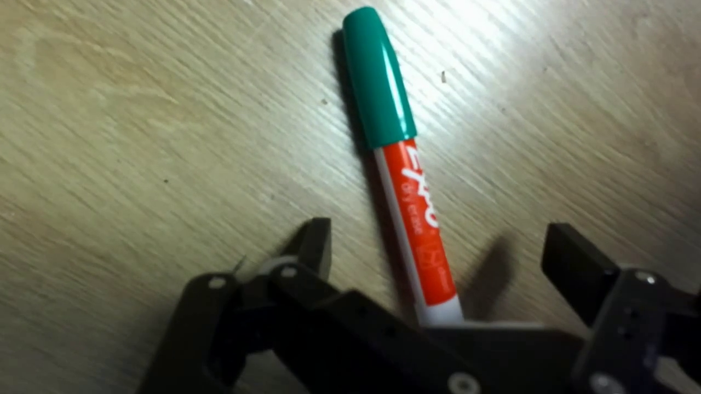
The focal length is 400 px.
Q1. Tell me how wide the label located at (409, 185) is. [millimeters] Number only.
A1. 13

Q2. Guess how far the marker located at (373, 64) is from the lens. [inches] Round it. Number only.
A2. 6

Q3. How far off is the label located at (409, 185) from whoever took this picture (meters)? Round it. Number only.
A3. 0.16

